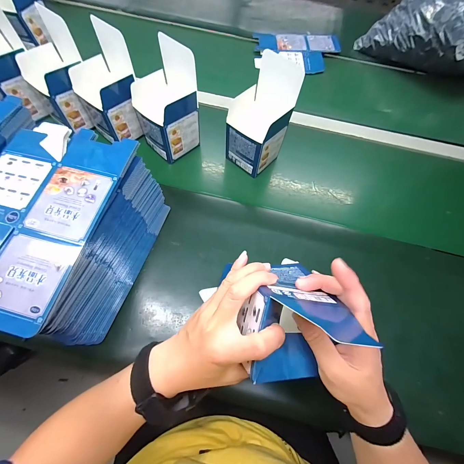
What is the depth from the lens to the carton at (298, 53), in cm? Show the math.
Opposite edges: (255, 49), (340, 52)
Actual size parallel to the image plane ~ 23.6 cm
Size in the image = sqrt((340 - 255)**2 + (52 - 49)**2) = 85 px
Focal length ~ 240 px
Distance = focal length * actual size / size in the image = 240 * 23.6 / 85 = 66.6 cm
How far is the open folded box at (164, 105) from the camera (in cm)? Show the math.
Opposite edges: (161, 31), (168, 162)
Actual size parallel to the image plane ~ 24.0 cm
Size in the image = sqrt((168 - 161)**2 + (162 - 31)**2) = 131 px
Distance = focal length * actual size / size in the image = 240 * 24.0 / 131 = 44.0 cm
